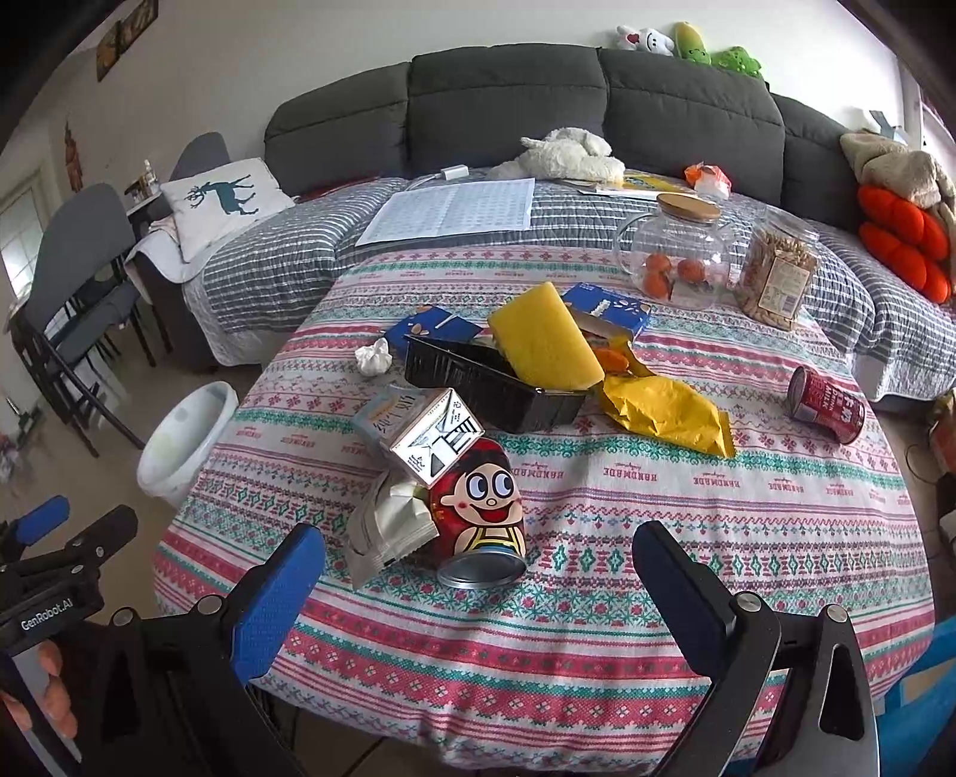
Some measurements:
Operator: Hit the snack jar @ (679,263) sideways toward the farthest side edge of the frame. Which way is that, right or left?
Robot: left
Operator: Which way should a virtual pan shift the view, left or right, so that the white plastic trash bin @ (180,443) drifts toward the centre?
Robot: left
